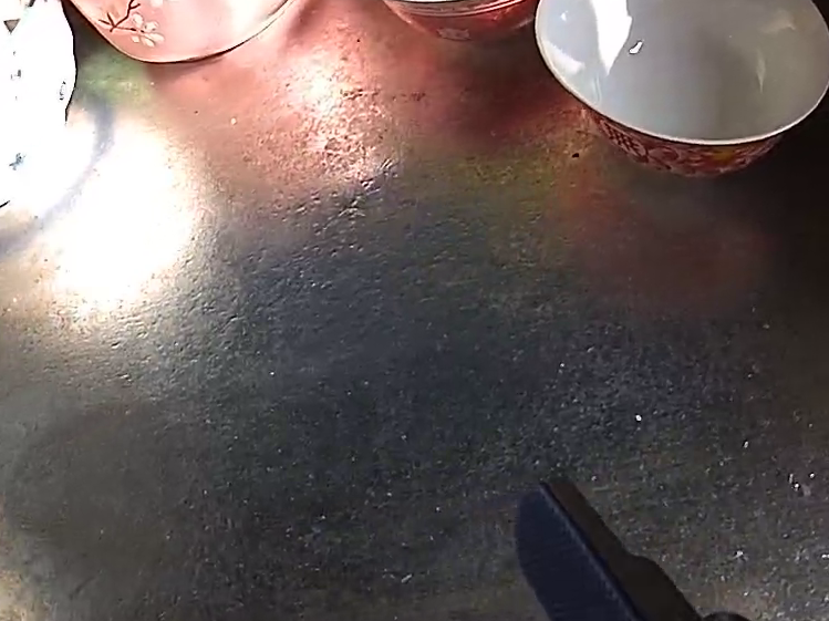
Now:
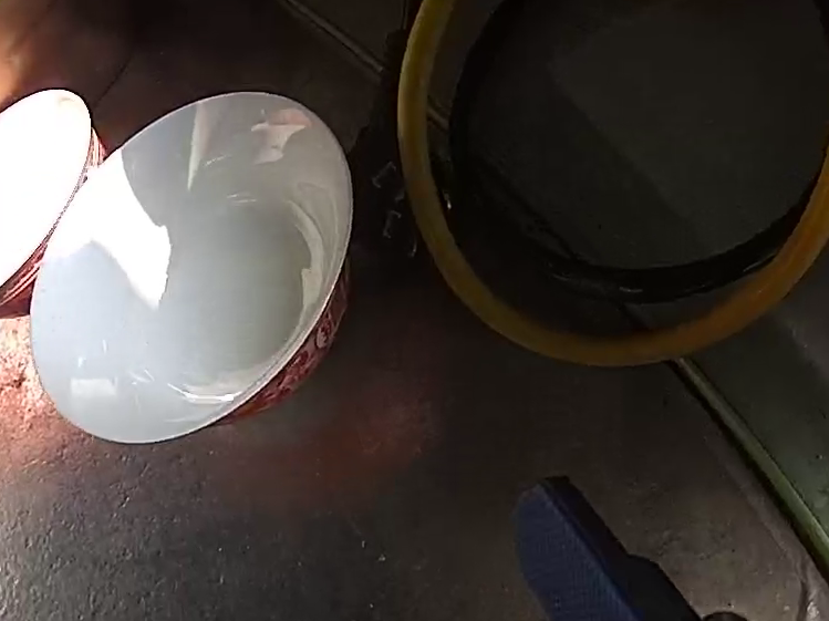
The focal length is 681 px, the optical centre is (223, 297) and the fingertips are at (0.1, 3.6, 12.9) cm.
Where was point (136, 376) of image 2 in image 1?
[602, 108]
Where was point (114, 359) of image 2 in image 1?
[578, 83]
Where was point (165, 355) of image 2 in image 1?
[611, 102]
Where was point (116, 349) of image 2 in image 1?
[580, 78]
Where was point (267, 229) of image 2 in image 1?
[713, 55]
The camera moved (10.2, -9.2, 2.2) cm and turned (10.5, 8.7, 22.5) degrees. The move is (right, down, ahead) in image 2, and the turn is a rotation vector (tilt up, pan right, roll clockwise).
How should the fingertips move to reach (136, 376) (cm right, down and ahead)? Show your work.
Match in image 1: (602, 108)
Lens distortion: too large to triangulate
Depth: about 21.3 cm
Right of the camera = (x - centre x) * depth / focal length = (136 - 223) * 21.3 / 681 = -2.7 cm
Down from the camera = (y - centre y) * depth / focal length = (376 - 297) * 21.3 / 681 = 2.5 cm
From the fingertips = (right, down, depth) - fingertips = (-2.7, 2.5, 21.3) - (0.1, 3.6, 12.9) = (-2.8, -1.1, 8.4) cm
Between the fingers? no
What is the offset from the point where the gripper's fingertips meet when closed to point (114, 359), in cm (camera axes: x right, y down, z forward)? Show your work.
Match in image 1: (578, 83)
Lens distortion: too large to triangulate
Depth: about 21.6 cm
Right of the camera = (x - centre x) * depth / focal length = (114 - 223) * 21.6 / 681 = -3.5 cm
Down from the camera = (y - centre y) * depth / focal length = (359 - 297) * 21.6 / 681 = 2.0 cm
From the fingertips = (right, down, depth) - fingertips = (-3.5, 2.0, 21.6) - (0.1, 3.6, 12.9) = (-3.6, -1.6, 8.7) cm
Between the fingers? no
